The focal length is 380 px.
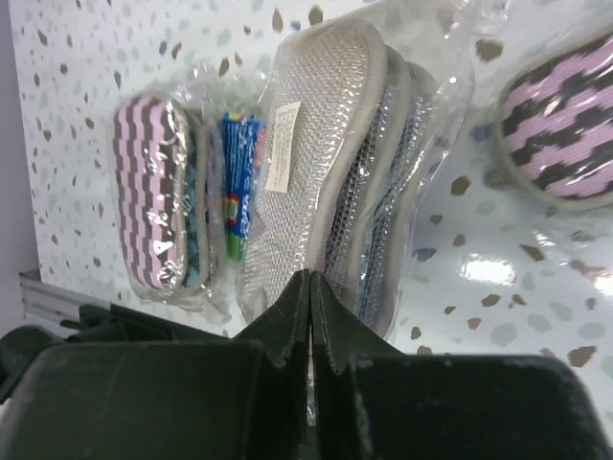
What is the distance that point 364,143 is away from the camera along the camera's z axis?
0.146 metres

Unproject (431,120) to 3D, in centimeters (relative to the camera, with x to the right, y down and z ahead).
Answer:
(5.1, -5.0, 16.2)

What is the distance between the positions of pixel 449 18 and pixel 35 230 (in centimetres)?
73.1

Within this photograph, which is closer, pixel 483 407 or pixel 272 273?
pixel 483 407

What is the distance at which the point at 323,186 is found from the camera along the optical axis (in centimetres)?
14.7

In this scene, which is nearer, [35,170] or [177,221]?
[177,221]

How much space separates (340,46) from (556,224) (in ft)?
0.666

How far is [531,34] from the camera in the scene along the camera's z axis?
0.820 ft

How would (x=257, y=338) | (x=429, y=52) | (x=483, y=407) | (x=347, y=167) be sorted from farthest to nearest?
(x=429, y=52), (x=347, y=167), (x=257, y=338), (x=483, y=407)

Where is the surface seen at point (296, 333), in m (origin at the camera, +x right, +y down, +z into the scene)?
(-0.004, 0.022, 0.087)

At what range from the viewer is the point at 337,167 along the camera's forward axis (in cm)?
14.3

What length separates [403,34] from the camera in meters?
0.288

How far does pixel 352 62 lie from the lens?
0.471ft

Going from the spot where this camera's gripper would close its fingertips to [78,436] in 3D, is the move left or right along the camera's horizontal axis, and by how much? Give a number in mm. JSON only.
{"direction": "left", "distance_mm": 17}

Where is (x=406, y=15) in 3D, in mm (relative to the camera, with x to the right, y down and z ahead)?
(71, -169, 286)

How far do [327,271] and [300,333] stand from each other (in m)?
0.068

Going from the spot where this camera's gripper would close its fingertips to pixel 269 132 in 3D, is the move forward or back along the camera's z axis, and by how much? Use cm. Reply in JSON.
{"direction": "forward", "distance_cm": 2.7}

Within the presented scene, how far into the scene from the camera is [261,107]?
0.363 meters

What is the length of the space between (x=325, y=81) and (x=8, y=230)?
28.06 inches

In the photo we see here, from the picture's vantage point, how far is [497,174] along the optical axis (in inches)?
10.70

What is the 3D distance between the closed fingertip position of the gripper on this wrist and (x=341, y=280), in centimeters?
1.4

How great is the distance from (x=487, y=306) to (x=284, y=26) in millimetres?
296

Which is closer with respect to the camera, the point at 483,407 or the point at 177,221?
the point at 483,407

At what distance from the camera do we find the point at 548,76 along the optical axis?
20.2 cm

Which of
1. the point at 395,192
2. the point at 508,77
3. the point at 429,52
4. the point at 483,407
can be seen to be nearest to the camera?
the point at 483,407

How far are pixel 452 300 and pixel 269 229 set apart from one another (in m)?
0.190

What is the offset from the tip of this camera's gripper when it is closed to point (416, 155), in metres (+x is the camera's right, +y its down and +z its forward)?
(0.046, -0.053, 0.014)
